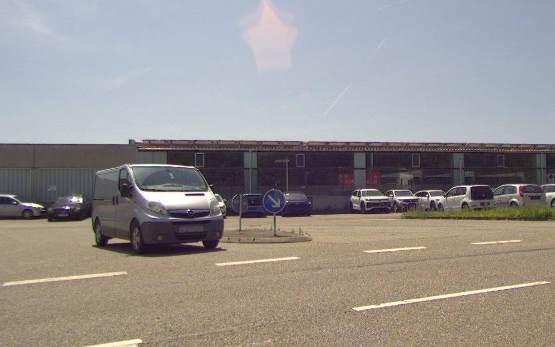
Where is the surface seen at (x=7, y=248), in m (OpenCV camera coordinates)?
(-6.59, 1.76, 12.53)

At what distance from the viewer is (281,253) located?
9.39 meters

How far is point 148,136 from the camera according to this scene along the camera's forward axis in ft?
115

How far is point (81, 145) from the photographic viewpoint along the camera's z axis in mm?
34066

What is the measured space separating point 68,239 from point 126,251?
4.81m

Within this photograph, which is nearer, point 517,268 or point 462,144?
point 517,268

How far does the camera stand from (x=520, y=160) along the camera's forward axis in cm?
4095

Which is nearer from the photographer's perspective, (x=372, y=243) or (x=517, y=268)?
(x=517, y=268)

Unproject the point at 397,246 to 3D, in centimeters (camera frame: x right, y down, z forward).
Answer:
(255, 149, 999)

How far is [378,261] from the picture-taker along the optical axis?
8.30 m

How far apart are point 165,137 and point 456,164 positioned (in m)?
22.5

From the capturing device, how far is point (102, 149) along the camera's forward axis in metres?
34.2

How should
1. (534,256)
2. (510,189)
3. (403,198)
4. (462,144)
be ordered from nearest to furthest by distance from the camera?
(534,256)
(510,189)
(403,198)
(462,144)

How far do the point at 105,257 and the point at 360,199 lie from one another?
2351cm

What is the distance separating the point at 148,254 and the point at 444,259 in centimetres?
570

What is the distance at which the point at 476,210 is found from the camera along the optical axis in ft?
69.8

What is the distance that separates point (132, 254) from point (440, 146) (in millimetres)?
31769

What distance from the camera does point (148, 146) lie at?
1355 inches

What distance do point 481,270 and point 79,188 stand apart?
1241 inches

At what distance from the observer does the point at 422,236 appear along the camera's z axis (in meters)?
11.8

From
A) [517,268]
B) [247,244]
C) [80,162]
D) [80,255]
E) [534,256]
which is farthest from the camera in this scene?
[80,162]

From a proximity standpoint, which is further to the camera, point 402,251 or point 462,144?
point 462,144

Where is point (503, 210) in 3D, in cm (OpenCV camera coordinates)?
(1007, 159, 2062)
